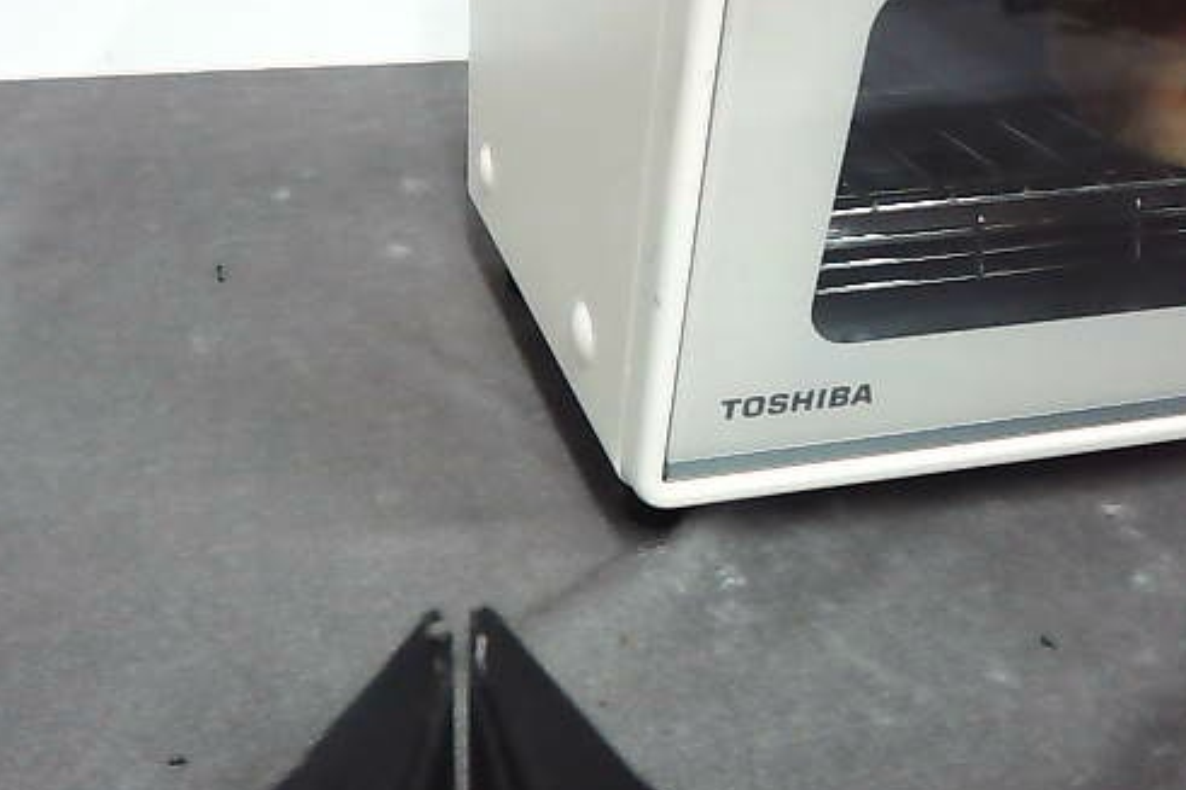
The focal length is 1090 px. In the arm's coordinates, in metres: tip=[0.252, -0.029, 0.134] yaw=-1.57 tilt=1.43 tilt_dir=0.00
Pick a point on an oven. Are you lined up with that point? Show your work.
Oven: pixel (832, 163)
Going straight down, the gripper lands: below the image
Offset right in the image ≈ 0.082 m
Offset up in the image ≈ 0.133 m
Image right, in the arm's axes = (cos(yaw), sin(yaw)) = (cos(-1.57), sin(-1.57)) = (0.001, -1.000)
Image up, in the arm's axes = (-sin(yaw), cos(yaw)) = (1.000, 0.001)
Move = offset right * image right + offset up * image up = 0.082 * (0.001, -1.000) + 0.133 * (1.000, 0.001) = (0.133, -0.082) m
New position = tip + move = (0.252, -0.029) + (0.133, -0.082) = (0.385, -0.111) m
Length of the move = sqrt(0.133^2 + (-0.082)^2) = 0.156 m
Lined up (within 0.02 m)? 0.156 >= 0.02, so no
